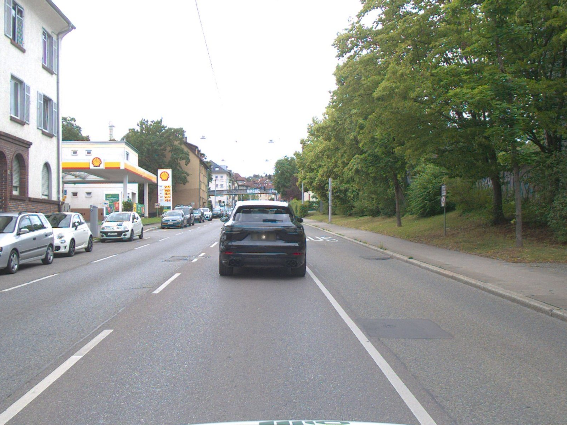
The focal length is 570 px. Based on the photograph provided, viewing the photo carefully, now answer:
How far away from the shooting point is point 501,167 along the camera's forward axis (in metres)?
19.3

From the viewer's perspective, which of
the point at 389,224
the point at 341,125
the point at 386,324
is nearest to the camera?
the point at 386,324

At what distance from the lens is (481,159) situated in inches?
908

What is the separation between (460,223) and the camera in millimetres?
26016

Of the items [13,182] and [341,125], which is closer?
[13,182]

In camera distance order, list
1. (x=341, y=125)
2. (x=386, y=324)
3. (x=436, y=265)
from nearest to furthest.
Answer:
(x=386, y=324), (x=436, y=265), (x=341, y=125)

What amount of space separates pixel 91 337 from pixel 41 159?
75.3 feet

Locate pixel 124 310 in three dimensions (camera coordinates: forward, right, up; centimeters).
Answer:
(854, -237, -139)

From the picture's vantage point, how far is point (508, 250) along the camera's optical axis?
16.4 meters

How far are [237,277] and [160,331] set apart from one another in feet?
18.5

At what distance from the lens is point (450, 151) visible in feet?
83.1

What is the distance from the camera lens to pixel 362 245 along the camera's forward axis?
78.1 ft

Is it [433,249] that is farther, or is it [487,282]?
[433,249]

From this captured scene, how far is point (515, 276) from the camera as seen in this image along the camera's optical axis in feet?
39.0

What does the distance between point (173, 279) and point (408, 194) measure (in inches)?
1077

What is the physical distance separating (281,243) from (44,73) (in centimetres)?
2086

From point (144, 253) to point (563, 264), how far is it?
13.2 meters

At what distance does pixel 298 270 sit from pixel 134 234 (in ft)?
61.8

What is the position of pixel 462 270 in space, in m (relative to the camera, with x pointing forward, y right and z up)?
(13.26, 4.13, -1.27)

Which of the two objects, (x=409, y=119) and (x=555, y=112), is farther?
(x=409, y=119)

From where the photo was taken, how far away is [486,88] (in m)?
17.1

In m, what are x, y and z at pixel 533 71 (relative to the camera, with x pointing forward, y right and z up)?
(19.25, 8.35, 4.51)

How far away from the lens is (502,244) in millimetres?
18117
